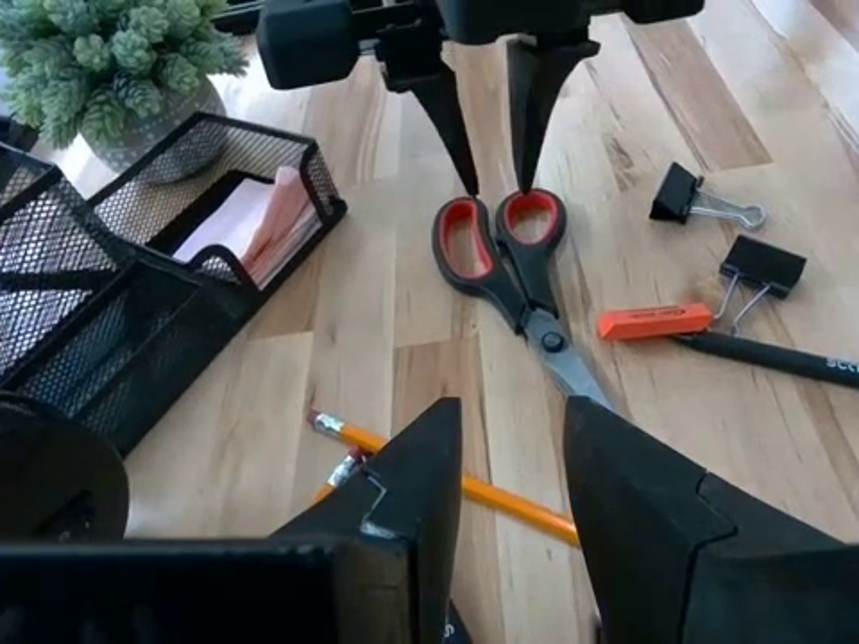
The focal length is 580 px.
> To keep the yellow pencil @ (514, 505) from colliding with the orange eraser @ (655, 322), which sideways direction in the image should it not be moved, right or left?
right
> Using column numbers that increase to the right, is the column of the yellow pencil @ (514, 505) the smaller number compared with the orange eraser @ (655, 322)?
yes
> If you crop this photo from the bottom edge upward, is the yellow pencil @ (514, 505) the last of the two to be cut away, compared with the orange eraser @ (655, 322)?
no
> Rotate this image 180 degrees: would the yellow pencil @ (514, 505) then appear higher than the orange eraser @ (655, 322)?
yes
